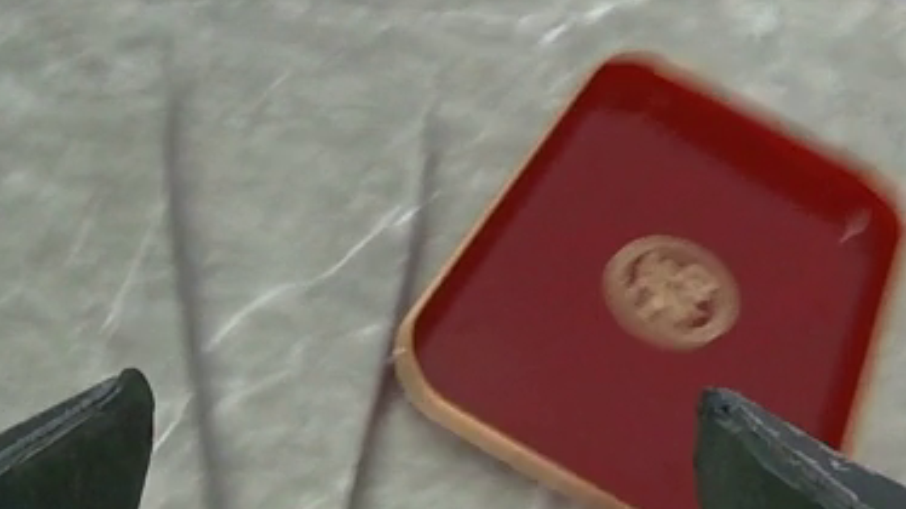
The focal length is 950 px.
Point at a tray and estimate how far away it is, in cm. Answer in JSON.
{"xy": [679, 248], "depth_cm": 42.1}
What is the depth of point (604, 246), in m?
0.412
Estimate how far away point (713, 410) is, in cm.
14.0
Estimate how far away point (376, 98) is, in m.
0.439
